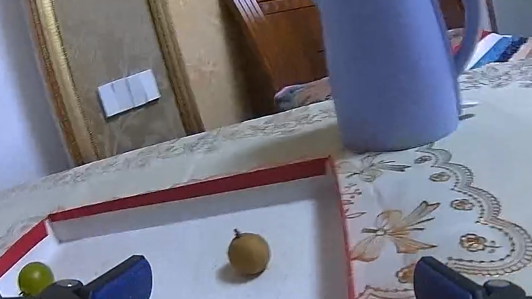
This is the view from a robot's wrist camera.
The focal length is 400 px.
If a tool sweeps the longan leftward in the camera image, does the longan get closer to the green tomato seen at 36,278? Format: JSON -> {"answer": "yes"}
From the viewpoint of someone standing in front of the camera but facing away from the lens, on which side, right or left, does the green tomato seen at 36,278 sit relative to the longan? Format: JSON -> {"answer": "left"}
